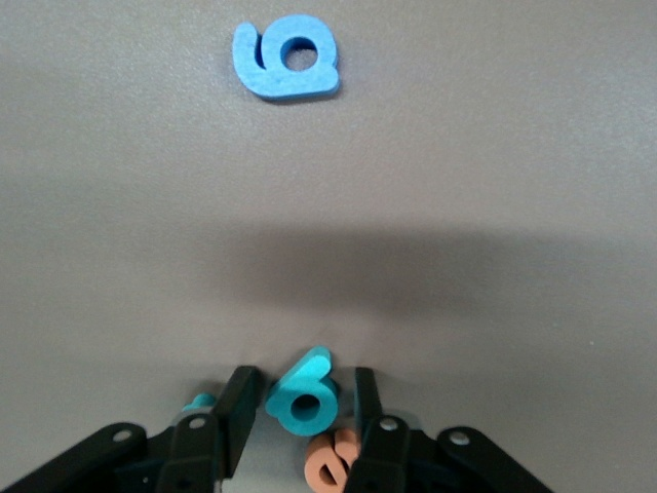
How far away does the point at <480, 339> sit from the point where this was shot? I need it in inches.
6.0 inches or so.
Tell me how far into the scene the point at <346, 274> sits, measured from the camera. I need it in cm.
The depth is 14.7 centimeters.
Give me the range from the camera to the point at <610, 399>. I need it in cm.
The depth is 15.7 centimeters.
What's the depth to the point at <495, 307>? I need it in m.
Roughly 0.150 meters.
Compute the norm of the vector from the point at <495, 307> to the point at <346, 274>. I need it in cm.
Best guess: 5.8 centimeters.
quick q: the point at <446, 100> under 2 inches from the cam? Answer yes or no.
no
